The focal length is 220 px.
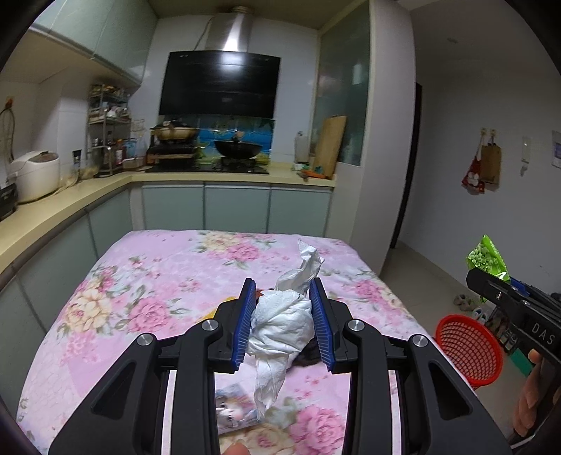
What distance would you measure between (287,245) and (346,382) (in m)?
0.390

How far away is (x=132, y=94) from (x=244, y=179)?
1.233 m

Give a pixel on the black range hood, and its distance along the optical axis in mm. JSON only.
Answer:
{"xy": [220, 84], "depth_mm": 1216}

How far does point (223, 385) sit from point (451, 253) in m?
2.292

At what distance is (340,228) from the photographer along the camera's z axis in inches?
47.12

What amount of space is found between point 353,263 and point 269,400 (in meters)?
0.476

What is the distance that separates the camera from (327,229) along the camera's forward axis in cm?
135.0

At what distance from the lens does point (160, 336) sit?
25.0 centimetres

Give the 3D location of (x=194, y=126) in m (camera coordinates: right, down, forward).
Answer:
(-0.646, -0.794, 1.391)

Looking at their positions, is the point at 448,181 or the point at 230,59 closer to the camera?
the point at 230,59

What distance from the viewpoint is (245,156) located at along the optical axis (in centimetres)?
131.0

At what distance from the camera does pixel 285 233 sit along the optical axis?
1.299 m

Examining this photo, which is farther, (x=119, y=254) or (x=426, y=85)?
(x=426, y=85)

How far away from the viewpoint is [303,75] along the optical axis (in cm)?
141.3

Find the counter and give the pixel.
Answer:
[70, 196]

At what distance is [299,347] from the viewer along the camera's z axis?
0.096 m

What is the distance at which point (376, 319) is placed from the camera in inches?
12.89

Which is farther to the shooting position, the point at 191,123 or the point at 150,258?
the point at 191,123

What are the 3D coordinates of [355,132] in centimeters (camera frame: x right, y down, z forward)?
(40.2, -53.4, 102.2)
